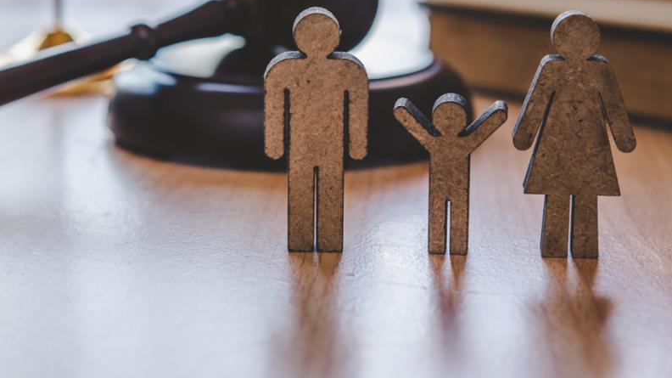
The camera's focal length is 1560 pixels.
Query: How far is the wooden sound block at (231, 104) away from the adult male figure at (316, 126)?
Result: roughly 0.099 m
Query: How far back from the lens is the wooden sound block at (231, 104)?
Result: roughly 0.577 m
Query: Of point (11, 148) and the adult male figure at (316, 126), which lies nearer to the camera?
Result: the adult male figure at (316, 126)
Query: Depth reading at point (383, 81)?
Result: roughly 0.591 m
